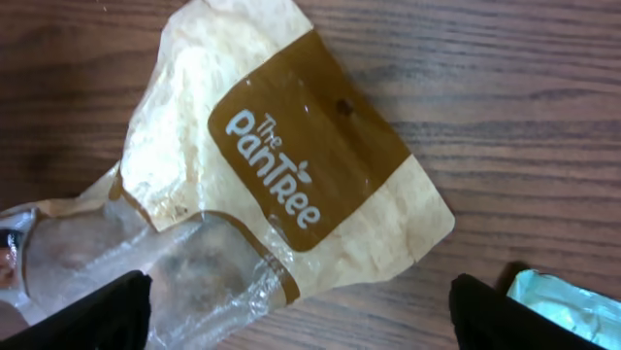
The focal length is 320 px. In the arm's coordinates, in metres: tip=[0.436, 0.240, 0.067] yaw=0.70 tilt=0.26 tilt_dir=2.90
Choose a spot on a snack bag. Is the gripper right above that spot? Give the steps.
Snack bag: at (266, 200)
Going straight down, the gripper lands at: (322, 234)
Gap right in the picture ≈ -0.023 m
Gap up in the picture ≈ 0.015 m
Picture right, in the arm's axes = (cos(yaw), sin(yaw)) = (cos(0.70), sin(0.70)) = (0.765, 0.644)
Picture up, in the arm's axes = (-sin(yaw), cos(yaw)) = (-0.644, 0.765)
Move = gap right · picture right + gap up · picture up = -0.023 · (0.765, 0.644) + 0.015 · (-0.644, 0.765) = (-0.027, -0.003) m
Target = tip + move = (0.436, 0.240) + (-0.027, -0.003) = (0.409, 0.237) m
Length of the move = √((-0.027)² + (-0.003)²) = 0.027 m
Lined up (within 0.02 m)? 0.027 ≥ 0.02, so no
